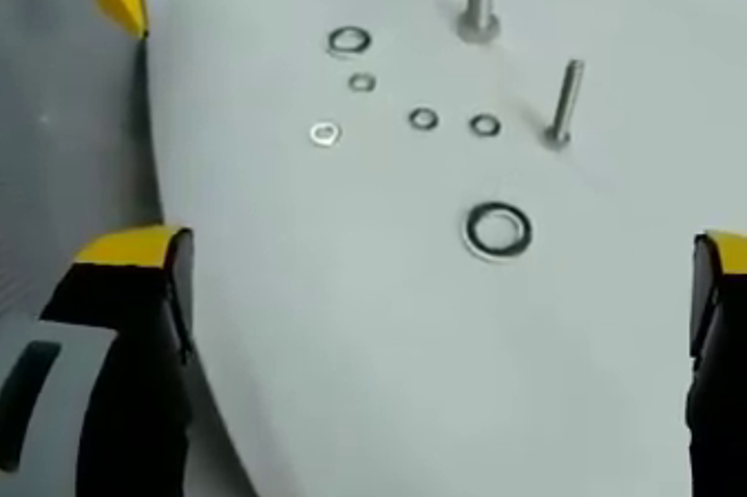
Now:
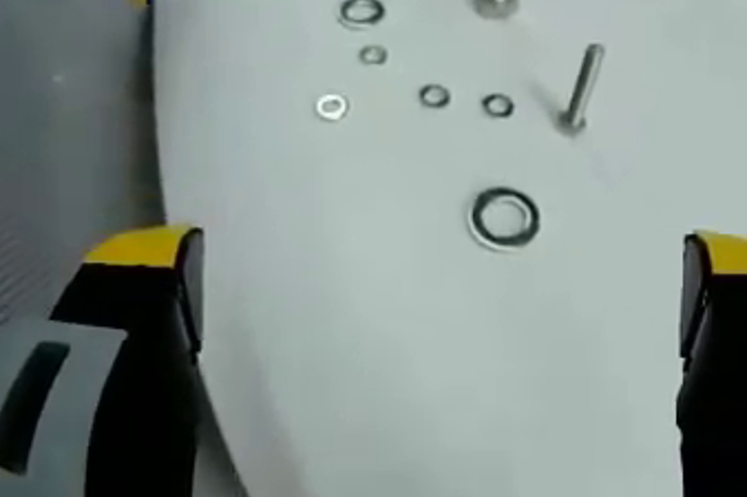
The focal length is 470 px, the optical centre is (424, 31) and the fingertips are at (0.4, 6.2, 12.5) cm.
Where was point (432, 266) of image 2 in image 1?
[428, 279]
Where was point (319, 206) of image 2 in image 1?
[315, 228]
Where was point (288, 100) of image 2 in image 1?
[280, 128]
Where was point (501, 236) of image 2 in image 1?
[495, 248]
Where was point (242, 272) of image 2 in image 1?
[237, 298]
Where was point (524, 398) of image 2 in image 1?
[526, 402]
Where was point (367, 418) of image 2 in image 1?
[371, 429]
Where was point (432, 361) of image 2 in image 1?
[432, 370]
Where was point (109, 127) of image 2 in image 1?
[107, 163]
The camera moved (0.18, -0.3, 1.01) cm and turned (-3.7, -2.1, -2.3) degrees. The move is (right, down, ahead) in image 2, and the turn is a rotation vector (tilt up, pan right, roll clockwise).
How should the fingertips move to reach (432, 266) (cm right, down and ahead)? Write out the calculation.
Match in image 1: (428, 279)
Lens distortion: too large to triangulate
Depth by eye ≈ 19.5 cm
Right of the camera ≈ 0.4 cm
Down from the camera ≈ 10.7 cm
Offset = (right, down, depth) − fingertips = (0.4, 10.7, 19.5) − (0.4, 6.2, 12.5) = (0.0, 4.5, 7.0) cm
Between the fingers? no
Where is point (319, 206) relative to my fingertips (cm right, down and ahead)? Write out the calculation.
Match in image 1: (315, 228)
Lens distortion: too large to triangulate
Depth by eye ≈ 21.8 cm
Right of the camera ≈ -5.2 cm
Down from the camera ≈ 8.7 cm
Offset = (right, down, depth) − fingertips = (-5.2, 8.7, 21.8) − (0.4, 6.2, 12.5) = (-5.6, 2.5, 9.3) cm
Between the fingers? no
